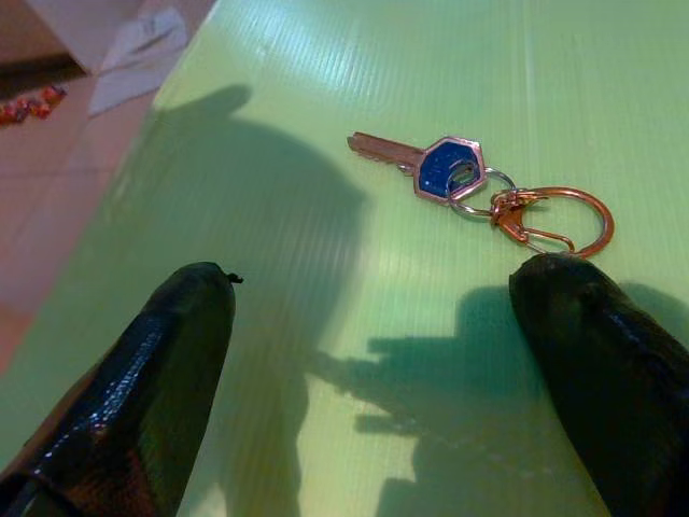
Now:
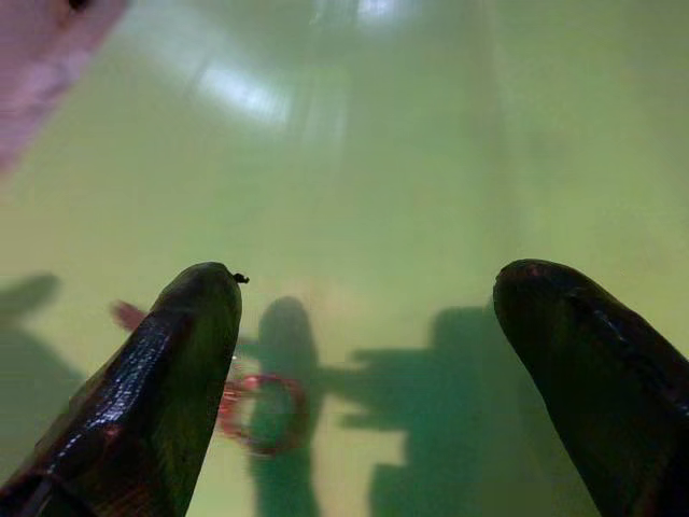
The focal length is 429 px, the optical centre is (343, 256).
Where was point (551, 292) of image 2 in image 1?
on the gripper
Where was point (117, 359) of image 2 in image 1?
on the gripper
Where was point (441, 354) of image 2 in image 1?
moved
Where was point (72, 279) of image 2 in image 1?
[323, 117]
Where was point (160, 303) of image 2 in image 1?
on the gripper
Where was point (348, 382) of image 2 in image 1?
moved
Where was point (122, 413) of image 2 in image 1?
on the gripper
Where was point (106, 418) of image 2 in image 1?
on the gripper
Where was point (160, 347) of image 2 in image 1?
on the gripper
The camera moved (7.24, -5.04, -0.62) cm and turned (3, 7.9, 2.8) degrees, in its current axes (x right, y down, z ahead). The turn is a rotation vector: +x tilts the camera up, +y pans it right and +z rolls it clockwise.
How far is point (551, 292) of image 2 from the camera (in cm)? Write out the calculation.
In image 1: it moves with the camera, so can't triangulate
Depth by eye ≈ 8.2 cm
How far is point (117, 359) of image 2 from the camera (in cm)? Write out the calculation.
In image 1: it moves with the camera, so can't triangulate
Depth by eye ≈ 6.5 cm
